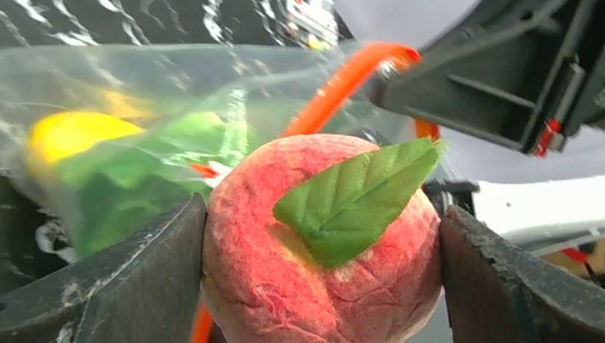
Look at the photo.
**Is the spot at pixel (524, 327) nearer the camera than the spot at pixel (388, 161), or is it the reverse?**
The spot at pixel (524, 327) sits closer.

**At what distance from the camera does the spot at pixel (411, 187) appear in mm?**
Maybe 122 millimetres.

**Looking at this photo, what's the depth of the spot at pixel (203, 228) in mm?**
About 141 millimetres.

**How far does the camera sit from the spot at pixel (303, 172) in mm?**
Somewhere near 137 millimetres.

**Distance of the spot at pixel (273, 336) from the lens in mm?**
The spot at pixel (273, 336) sits about 126 millimetres away.

